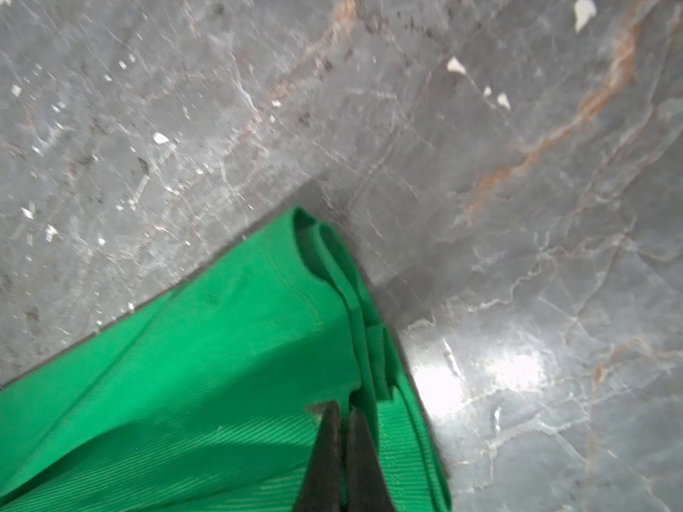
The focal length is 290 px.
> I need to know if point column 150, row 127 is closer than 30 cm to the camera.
yes
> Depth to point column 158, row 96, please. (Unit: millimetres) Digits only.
164
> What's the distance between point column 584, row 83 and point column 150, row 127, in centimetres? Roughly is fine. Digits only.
21
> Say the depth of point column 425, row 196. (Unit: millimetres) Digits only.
130
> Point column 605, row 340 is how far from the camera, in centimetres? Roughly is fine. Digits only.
12
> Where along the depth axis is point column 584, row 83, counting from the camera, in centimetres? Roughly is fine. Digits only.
11
